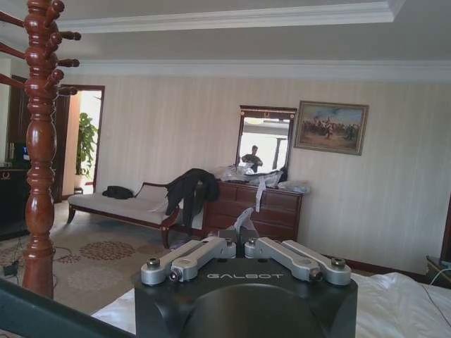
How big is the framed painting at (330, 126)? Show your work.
Physical size ~ 81.7 cm
Edge pixels: (296, 122), (364, 130)
Size in the image = sqrt((364 - 296)**2 + (130 - 122)**2) = 68 px
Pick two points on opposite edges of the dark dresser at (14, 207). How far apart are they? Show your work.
Physical size ~ 78.0 cm
Edge pixels: (14, 169), (14, 236)
Size in the image = 236 - 169 = 67 px
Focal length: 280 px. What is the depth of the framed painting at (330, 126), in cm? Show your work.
Depth = focal length * physical size / size in the image = 280 * 81.7 / 68 = 336.4 cm
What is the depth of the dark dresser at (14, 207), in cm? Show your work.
Depth = focal length * physical size / size in the image = 280 * 78.0 / 67 = 326.0 cm
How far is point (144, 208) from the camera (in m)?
3.65
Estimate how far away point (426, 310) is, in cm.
113.7
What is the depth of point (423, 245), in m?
3.18
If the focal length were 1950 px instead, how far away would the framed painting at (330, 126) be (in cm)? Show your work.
Depth = focal length * physical size / size in the image = 1950 * 81.7 / 68 = 2342.9 cm
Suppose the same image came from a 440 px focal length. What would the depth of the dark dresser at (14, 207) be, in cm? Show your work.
Depth = focal length * physical size / size in the image = 440 * 78.0 / 67 = 512.2 cm
